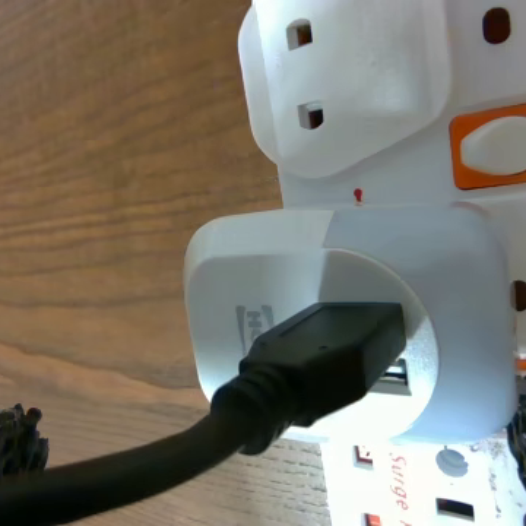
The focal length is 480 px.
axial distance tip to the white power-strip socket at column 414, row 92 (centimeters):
3.1
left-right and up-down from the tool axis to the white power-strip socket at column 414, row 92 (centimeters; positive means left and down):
(-3.2, -6.2)
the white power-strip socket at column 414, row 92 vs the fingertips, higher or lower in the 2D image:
higher
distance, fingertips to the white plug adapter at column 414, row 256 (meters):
0.047
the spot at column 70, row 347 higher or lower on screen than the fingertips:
higher
